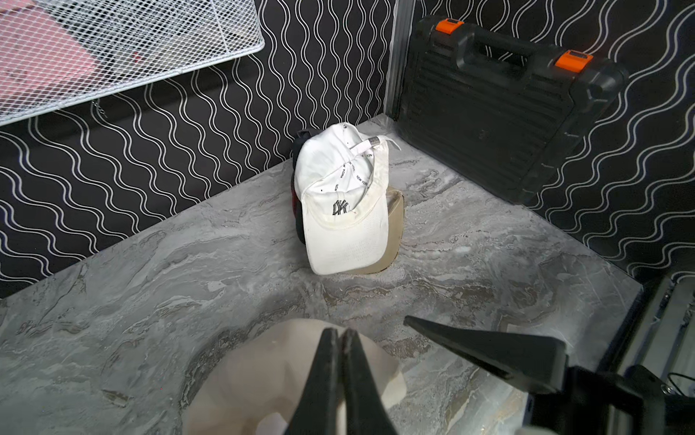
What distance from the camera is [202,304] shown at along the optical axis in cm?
43.9

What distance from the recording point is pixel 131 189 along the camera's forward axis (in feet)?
1.65

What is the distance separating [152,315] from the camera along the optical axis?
0.43 m

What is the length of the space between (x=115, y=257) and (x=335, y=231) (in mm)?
468

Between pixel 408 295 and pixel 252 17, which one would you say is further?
pixel 408 295

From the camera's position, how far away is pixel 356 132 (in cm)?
46.8

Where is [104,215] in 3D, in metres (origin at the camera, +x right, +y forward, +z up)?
(-0.492, 0.501, -0.019)

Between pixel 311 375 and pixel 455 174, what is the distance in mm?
644

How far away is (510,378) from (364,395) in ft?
0.39

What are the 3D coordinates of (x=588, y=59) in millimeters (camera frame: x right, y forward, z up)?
(376, 370, 208)

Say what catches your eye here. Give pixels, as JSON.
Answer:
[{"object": "cap", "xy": [263, 377]}]

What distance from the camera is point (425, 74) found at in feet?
1.80

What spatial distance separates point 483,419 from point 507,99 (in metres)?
0.49

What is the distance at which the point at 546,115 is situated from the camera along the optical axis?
419mm

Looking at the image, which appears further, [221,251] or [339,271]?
[221,251]

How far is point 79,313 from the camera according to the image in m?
0.43

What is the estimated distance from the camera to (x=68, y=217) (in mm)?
467

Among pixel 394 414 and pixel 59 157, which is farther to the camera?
pixel 59 157
